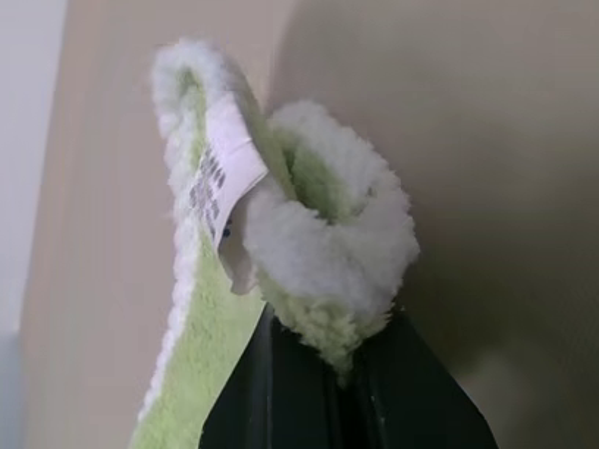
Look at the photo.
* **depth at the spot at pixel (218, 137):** 9.3 centimetres.
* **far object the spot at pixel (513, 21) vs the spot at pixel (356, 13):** The spot at pixel (356, 13).
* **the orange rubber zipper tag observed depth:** Orange rubber zipper tag not found.
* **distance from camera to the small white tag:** 8.5 centimetres.
